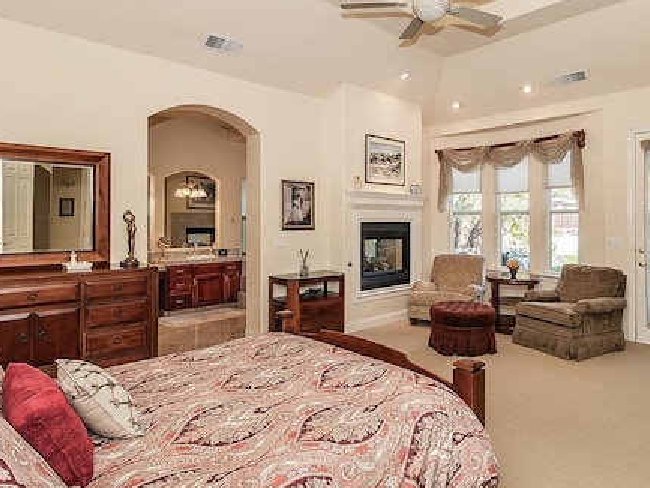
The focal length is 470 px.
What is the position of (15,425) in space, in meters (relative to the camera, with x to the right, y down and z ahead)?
(-0.92, 0.54, 1.54)

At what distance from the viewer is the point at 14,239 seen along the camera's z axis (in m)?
4.00

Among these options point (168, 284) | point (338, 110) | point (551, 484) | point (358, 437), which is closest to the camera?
point (358, 437)

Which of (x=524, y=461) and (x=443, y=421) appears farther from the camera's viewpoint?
(x=524, y=461)

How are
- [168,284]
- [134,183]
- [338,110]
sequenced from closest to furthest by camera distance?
[134,183] → [338,110] → [168,284]

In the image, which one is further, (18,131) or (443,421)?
(18,131)

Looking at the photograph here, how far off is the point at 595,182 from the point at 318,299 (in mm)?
3627

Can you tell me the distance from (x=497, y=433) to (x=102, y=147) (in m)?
3.97

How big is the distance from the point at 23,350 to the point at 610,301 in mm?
5138

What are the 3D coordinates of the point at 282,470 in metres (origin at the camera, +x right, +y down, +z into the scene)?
(-0.12, 0.70, 1.50)

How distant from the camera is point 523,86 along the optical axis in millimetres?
5455

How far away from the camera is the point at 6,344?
353 cm

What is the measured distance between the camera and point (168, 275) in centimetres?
725

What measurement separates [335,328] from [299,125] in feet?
8.05

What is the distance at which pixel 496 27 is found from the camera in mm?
4602

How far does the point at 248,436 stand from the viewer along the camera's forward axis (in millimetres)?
1767

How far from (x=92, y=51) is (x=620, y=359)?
5.73 m

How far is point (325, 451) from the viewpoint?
163cm

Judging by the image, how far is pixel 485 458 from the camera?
1856 mm

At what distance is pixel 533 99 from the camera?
567 centimetres

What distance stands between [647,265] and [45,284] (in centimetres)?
580

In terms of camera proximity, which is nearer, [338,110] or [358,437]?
[358,437]

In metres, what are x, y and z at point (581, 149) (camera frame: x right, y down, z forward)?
(3.21, -1.18, 5.48)
